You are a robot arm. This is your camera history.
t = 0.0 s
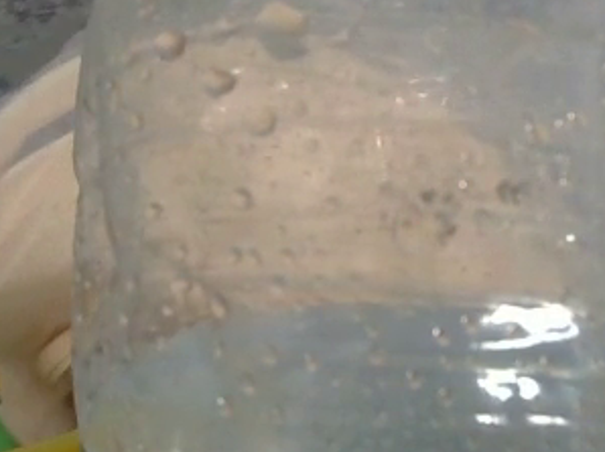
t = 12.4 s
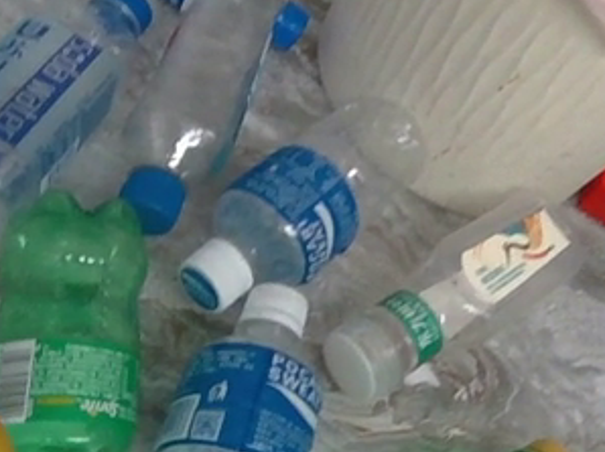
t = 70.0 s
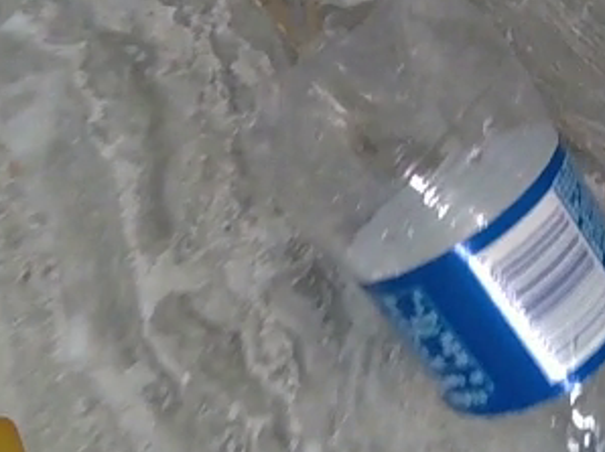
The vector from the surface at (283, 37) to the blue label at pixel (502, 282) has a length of 8.8 centimetres.
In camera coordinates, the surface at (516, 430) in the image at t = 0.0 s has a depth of 5.6 centimetres.
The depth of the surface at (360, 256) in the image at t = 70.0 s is 17.5 centimetres.
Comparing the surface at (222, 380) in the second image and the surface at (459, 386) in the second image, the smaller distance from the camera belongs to the surface at (222, 380) in the second image.
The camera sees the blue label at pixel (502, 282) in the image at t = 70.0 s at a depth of 15.8 centimetres.
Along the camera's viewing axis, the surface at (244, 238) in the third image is 19.7 centimetres out.
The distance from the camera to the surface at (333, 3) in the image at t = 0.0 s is 6.9 centimetres.
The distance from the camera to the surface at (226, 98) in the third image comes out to 19.7 centimetres.
